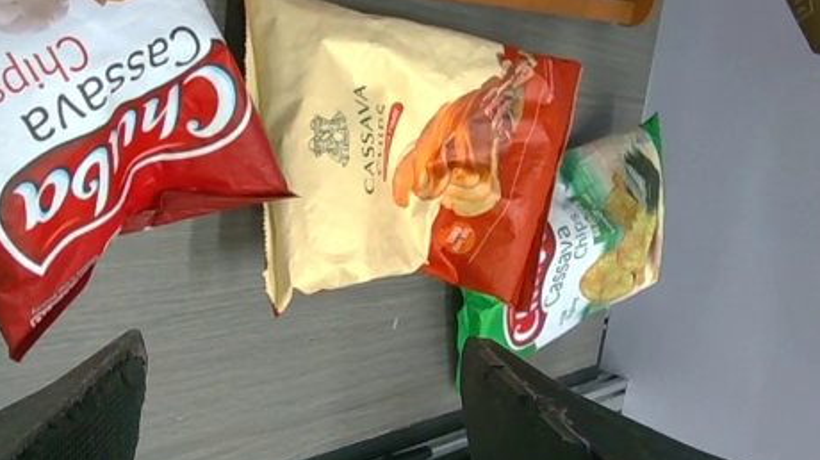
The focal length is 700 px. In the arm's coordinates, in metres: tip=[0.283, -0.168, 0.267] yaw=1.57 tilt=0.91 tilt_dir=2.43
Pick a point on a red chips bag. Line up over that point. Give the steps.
Red chips bag: at (22, 22)
Where the gripper would land: (27, 221)
Gap right in the image ~ 0.001 m
Gap up in the image ~ 0.076 m
Image right, in the arm's axes = (cos(yaw), sin(yaw)) = (cos(1.57), sin(1.57)) = (0.001, 1.000)
Image up, in the arm's axes = (-sin(yaw), cos(yaw)) = (-1.000, 0.001)
Move = gap right * image right + gap up * image up = 0.001 * (0.001, 1.000) + 0.076 * (-1.000, 0.001) = (-0.076, 0.001) m
Target = tip + move = (0.283, -0.168) + (-0.076, 0.001) = (0.207, -0.167) m
Length of the move = sqrt((-0.076)**2 + 0.001**2) = 0.076 m
Lined up to begin with (within 0.02 m)? 0.076 >= 0.02, so no
